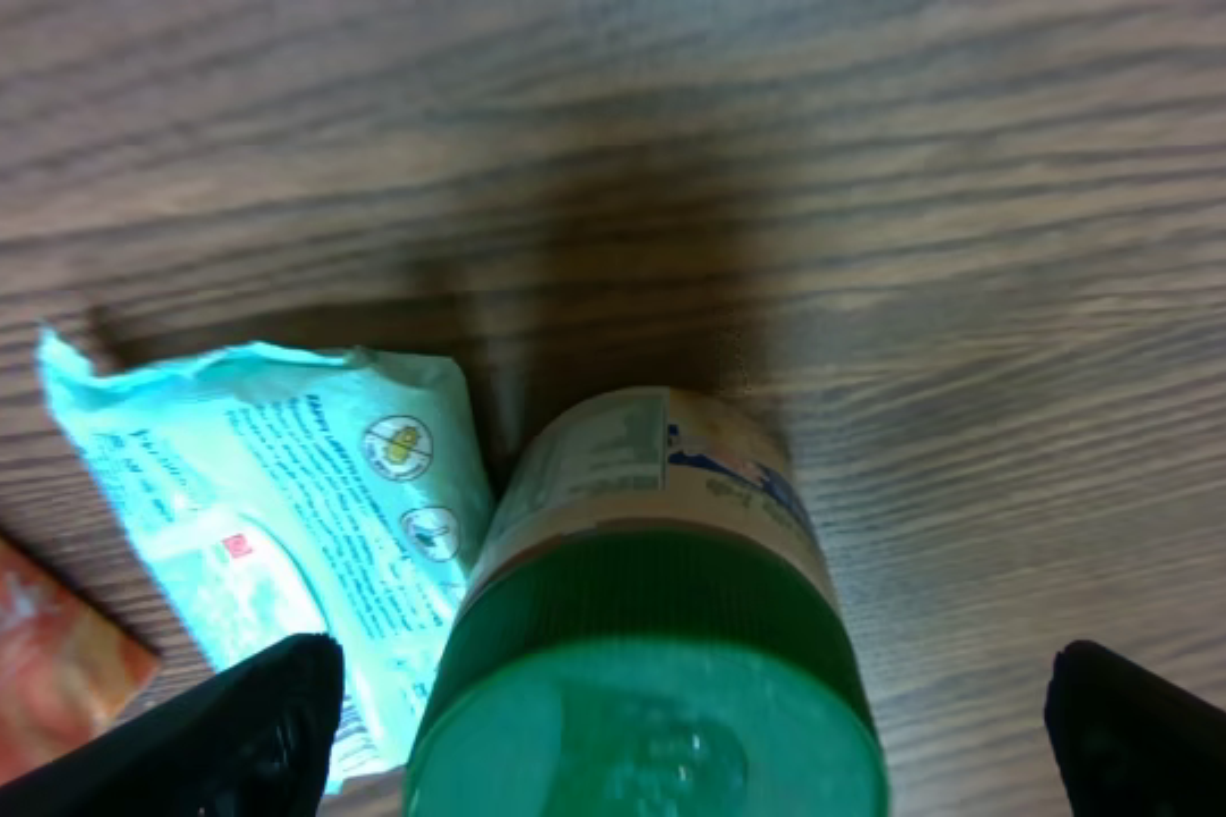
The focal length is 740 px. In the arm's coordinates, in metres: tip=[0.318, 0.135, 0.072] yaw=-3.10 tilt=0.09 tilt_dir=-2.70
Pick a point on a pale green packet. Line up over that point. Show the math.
Pale green packet: at (284, 464)
Spot straight below the gripper: (697, 676)
Gap right in the image ≈ -0.074 m
Gap up in the image ≈ 0.006 m
Image right, in the arm's axes = (cos(yaw), sin(yaw)) = (cos(-3.10), sin(-3.10)) = (-0.999, -0.042)
Image up, in the arm's axes = (-sin(yaw), cos(yaw)) = (0.042, -0.999)
Move = gap right × image right + gap up × image up = -0.074 × (-0.999, -0.042) + 0.006 × (0.042, -0.999) = (0.074, -0.003) m
New position = tip + move = (0.318, 0.135) + (0.074, -0.003) = (0.392, 0.132) m
Length of the move = √(0.074² + (-0.003)²) = 0.074 m
Lined up to begin with (within 0.02 m)? 0.074 ≥ 0.02, so no
